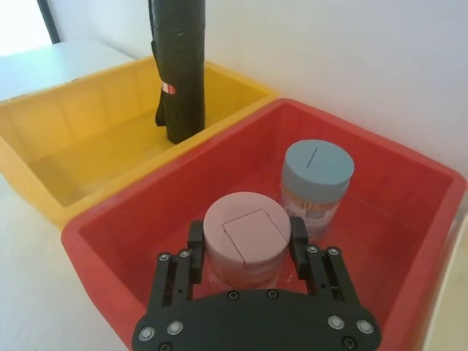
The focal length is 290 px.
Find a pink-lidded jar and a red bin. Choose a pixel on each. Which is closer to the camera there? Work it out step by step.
Pink-lidded jar: at (246, 235), depth ≈ 15.9 cm
Red bin: at (409, 190), depth ≈ 24.5 cm
Comparison: 15.9 < 24.5
Answer: pink-lidded jar
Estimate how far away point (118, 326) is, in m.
0.133
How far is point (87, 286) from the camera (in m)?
0.149
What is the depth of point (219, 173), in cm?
26.1
